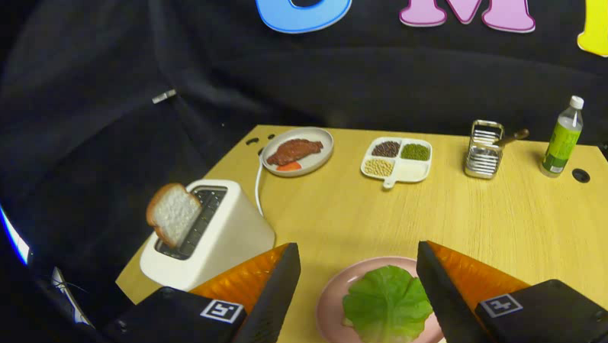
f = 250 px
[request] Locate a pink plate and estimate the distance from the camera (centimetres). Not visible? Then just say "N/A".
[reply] [331, 309], 31.4 centimeters
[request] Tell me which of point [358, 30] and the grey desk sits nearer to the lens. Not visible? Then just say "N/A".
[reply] N/A
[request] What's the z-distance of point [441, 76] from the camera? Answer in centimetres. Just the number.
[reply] 51.8
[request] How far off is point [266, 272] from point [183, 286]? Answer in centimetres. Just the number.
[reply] 19.6
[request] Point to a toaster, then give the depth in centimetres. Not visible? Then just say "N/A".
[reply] [223, 240], 31.7 centimeters
